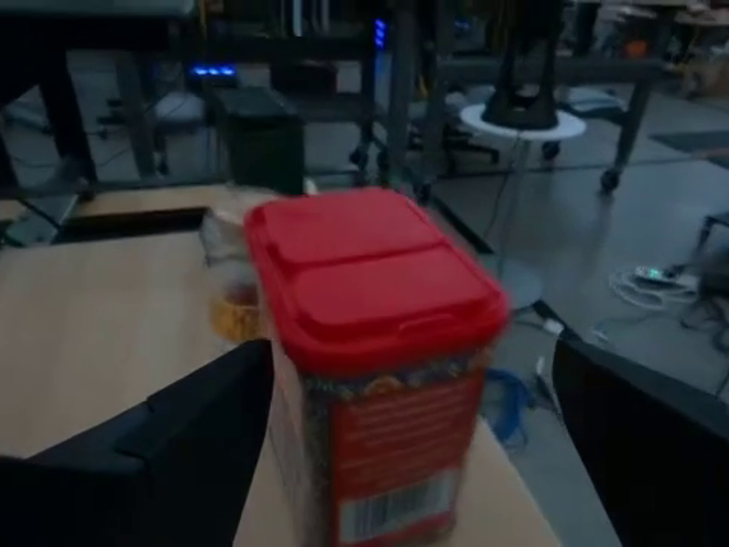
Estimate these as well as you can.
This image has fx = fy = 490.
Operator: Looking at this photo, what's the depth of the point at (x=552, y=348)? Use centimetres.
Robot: 160.9 centimetres
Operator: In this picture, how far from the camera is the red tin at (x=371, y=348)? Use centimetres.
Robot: 8.7 centimetres
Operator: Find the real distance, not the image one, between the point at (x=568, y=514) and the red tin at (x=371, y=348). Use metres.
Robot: 1.250 metres
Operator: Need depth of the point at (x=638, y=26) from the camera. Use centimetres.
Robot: 262.3 centimetres
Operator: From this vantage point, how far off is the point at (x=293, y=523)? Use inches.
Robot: 5.4 inches
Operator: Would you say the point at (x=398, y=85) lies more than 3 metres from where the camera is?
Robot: nope
